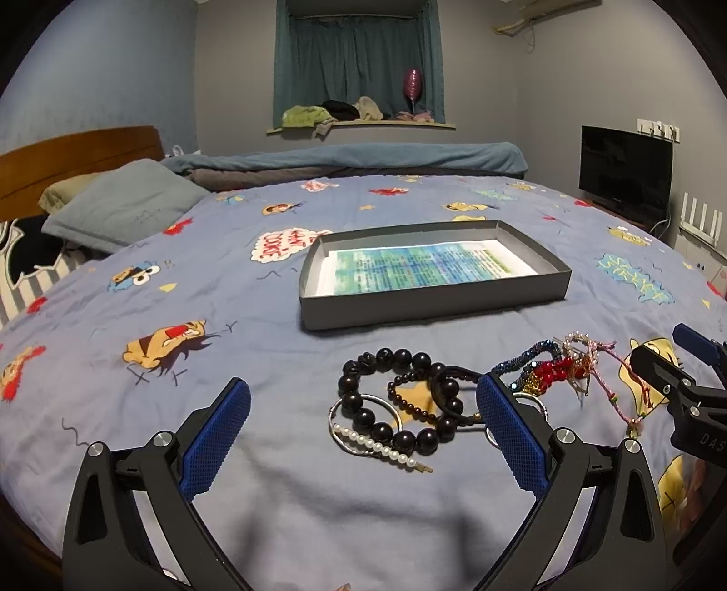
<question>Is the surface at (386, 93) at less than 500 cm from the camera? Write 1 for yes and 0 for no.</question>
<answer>1</answer>
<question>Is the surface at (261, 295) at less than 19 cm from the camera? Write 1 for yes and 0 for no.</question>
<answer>0</answer>
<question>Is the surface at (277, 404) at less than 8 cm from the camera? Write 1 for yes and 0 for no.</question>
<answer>0</answer>
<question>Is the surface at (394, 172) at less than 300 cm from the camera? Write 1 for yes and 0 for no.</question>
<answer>1</answer>
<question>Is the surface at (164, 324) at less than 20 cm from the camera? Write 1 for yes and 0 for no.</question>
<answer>0</answer>
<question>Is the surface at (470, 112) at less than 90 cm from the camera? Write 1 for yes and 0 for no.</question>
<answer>0</answer>
